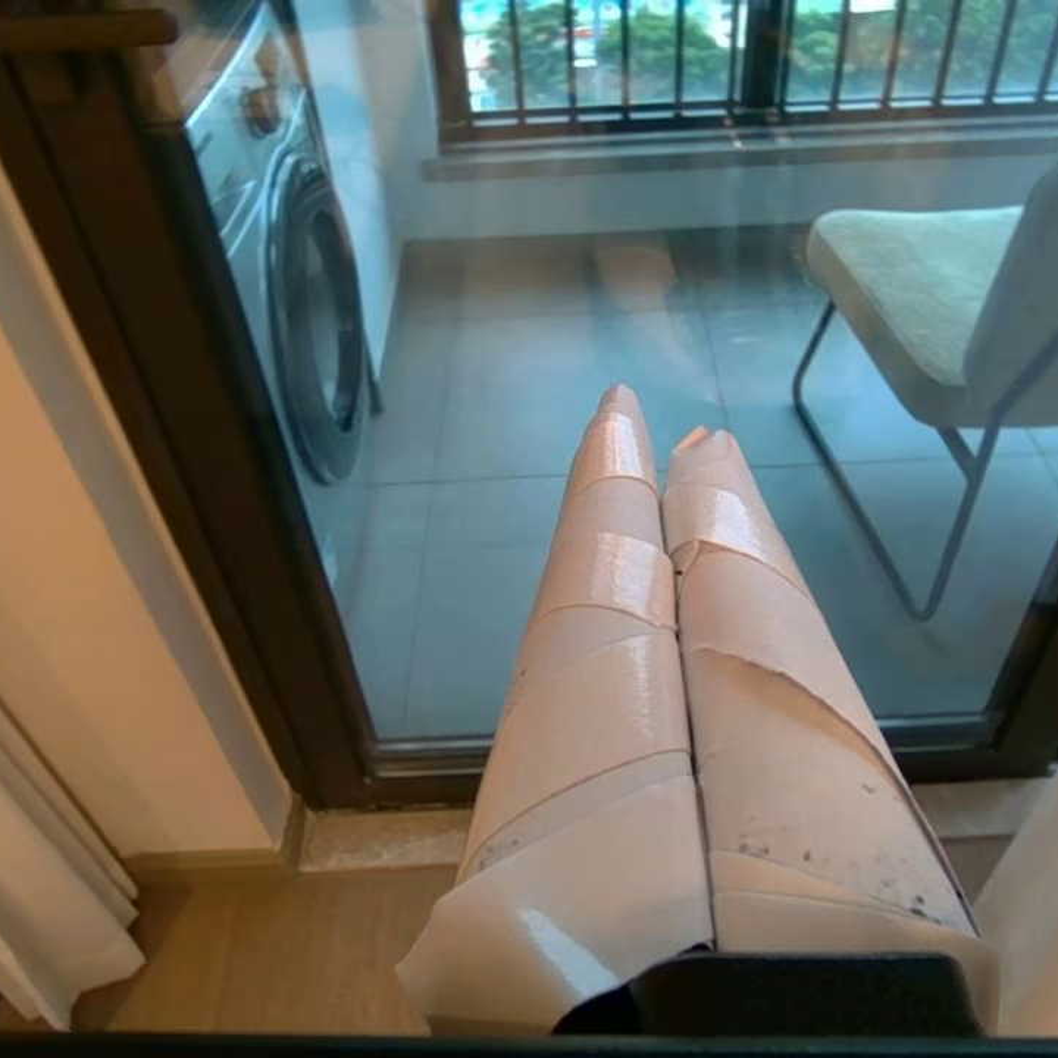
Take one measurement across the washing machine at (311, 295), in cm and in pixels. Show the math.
Real span ≈ 10.4 cm
Edges: (245, 313), (358, 284)
Span in the image = sqrt((358 - 245)^2 + (313 - 284)^2) = 117 px
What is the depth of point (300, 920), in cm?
128.9
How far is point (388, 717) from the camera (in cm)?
130.5
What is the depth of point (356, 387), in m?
0.907
